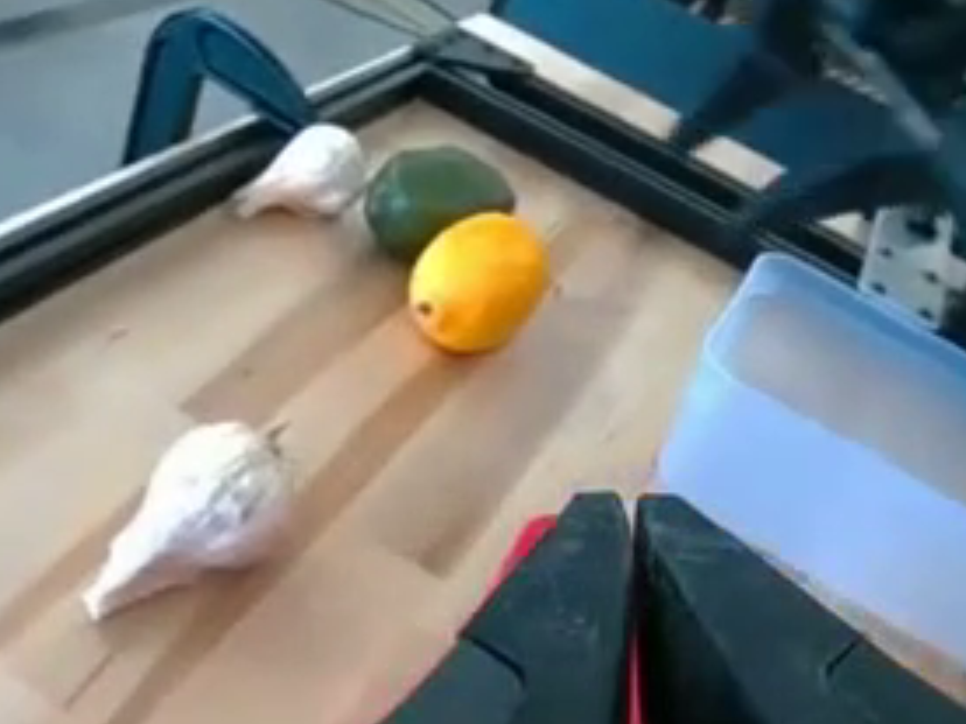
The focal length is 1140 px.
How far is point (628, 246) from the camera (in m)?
0.622
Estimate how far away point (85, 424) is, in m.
0.381
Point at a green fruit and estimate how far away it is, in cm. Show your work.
Position in the image: (439, 187)
Opposite edges: (371, 226), (489, 164)
Size in pixels = sqrt((489 - 371)**2 + (226 - 164)**2) = 133 px
True size ~ 6.3 cm
Depth = focal length * true size / size in pixels = 1140 * 6.3 / 133 = 54.0 cm
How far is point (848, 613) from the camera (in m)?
0.443
